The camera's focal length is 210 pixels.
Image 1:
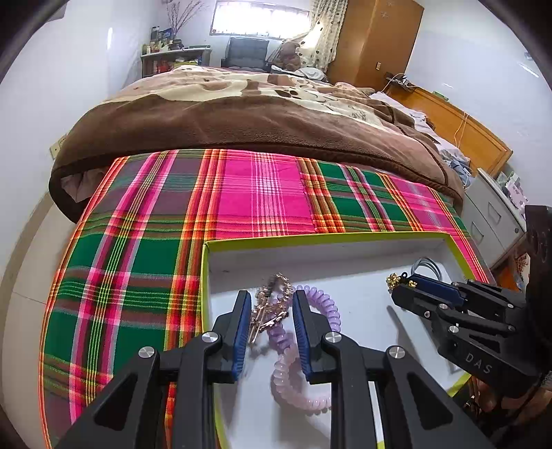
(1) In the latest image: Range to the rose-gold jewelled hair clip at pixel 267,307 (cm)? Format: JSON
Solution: {"result_cm": 13.6}
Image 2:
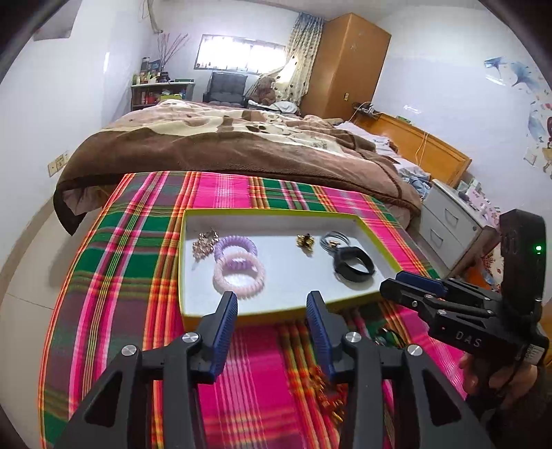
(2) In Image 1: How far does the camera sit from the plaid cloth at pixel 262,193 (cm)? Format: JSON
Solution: {"result_cm": 22.3}
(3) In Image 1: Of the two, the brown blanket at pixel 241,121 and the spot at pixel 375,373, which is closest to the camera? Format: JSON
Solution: {"result": "spot at pixel 375,373"}
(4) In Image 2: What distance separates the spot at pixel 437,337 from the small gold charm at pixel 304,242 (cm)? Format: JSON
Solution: {"result_cm": 21.4}
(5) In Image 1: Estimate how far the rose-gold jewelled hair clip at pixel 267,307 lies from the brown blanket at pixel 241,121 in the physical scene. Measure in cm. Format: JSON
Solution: {"result_cm": 53.8}
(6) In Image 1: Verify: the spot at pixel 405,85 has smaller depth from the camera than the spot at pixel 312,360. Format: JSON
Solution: {"result": false}
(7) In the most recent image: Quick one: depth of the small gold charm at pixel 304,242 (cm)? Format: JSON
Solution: {"result_cm": 29.3}
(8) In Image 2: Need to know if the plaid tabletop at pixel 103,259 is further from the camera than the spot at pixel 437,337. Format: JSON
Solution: {"result": true}
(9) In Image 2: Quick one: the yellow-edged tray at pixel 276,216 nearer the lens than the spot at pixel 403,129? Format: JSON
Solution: {"result": true}
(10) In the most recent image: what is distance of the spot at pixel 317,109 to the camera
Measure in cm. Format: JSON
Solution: {"result_cm": 207.6}
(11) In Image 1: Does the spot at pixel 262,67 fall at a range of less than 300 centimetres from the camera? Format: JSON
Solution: {"result": true}
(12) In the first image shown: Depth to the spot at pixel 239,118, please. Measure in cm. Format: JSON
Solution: {"result_cm": 51.5}
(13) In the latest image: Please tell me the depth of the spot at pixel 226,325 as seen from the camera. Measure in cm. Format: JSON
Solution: {"result_cm": 9.2}
